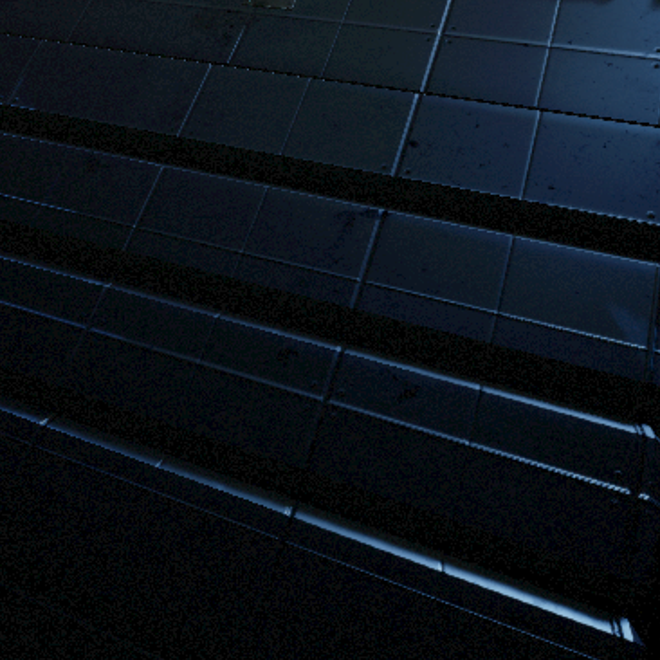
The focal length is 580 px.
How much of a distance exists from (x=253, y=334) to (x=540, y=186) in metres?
1.92

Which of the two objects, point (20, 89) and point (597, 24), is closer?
point (20, 89)

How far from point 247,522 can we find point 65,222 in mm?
2285

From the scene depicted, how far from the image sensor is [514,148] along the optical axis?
377 centimetres

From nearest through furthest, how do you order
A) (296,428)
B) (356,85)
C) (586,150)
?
1. (296,428)
2. (586,150)
3. (356,85)

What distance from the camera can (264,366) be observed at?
3.25 metres

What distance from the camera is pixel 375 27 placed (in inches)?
177

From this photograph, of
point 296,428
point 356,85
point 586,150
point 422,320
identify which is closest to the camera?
point 296,428

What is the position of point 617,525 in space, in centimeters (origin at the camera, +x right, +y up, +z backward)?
(129, -90, -296)

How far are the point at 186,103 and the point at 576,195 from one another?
8.54 feet

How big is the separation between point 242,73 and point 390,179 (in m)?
1.40

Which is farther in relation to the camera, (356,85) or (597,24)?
(597,24)

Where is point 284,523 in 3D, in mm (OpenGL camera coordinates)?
(-252, -977, -2942)

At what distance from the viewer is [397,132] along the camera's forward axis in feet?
12.6

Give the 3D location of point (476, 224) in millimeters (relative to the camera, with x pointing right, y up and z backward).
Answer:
(888, 668, -3818)

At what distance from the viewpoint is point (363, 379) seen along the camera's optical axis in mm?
3223

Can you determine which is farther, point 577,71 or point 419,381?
point 577,71

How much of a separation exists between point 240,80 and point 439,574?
3.38 metres

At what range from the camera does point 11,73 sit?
4.17m

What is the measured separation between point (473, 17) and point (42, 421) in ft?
13.7

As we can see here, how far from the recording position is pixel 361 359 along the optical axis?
10.7 ft

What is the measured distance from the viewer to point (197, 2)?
15.4 ft

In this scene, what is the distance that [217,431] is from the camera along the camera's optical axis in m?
3.12
